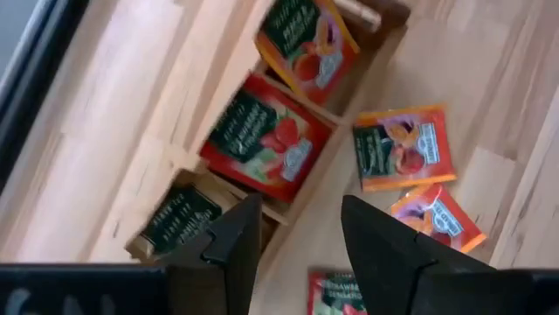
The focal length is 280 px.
The red strawberry sachet at x=263, y=147 is located 9 cm from the end effector's fingertips.
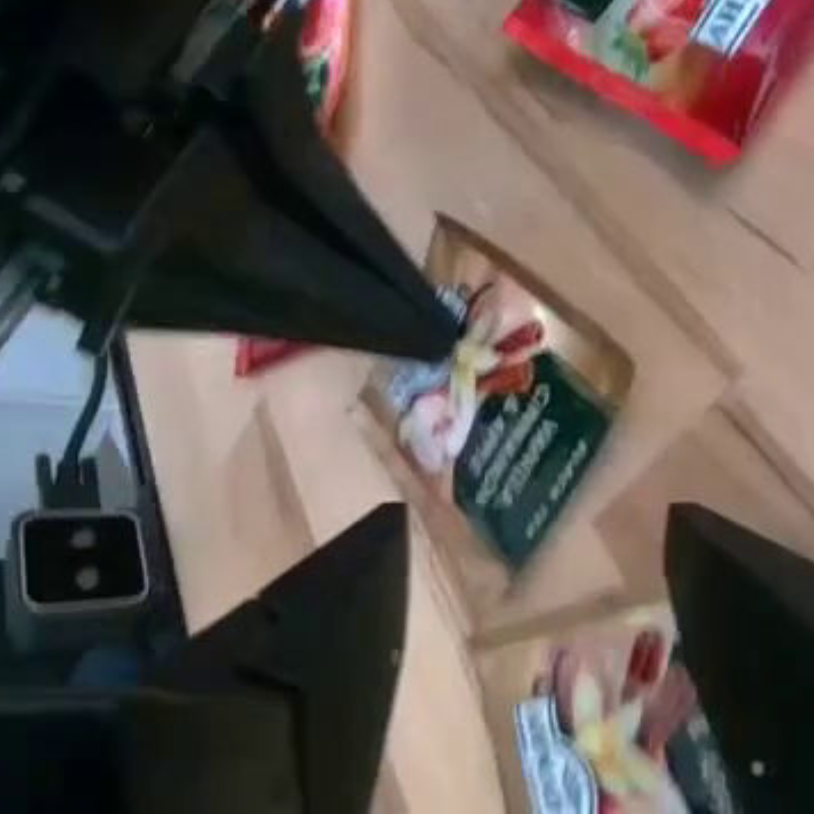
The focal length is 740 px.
The brown apple tea sachet at x=495, y=417 is located 6 cm from the end effector's fingertips.
